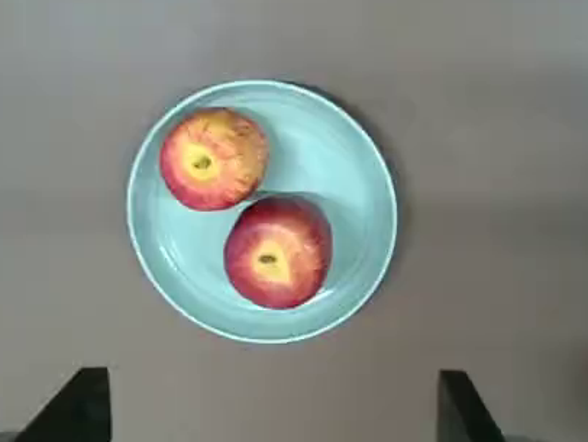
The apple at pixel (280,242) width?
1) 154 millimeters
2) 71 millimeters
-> 2) 71 millimeters
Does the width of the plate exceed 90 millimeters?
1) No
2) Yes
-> 2) Yes
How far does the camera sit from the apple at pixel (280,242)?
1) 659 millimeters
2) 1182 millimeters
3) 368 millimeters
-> 3) 368 millimeters
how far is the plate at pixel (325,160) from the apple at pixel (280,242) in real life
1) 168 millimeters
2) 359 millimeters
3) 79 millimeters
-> 3) 79 millimeters
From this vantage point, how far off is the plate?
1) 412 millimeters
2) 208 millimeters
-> 1) 412 millimeters
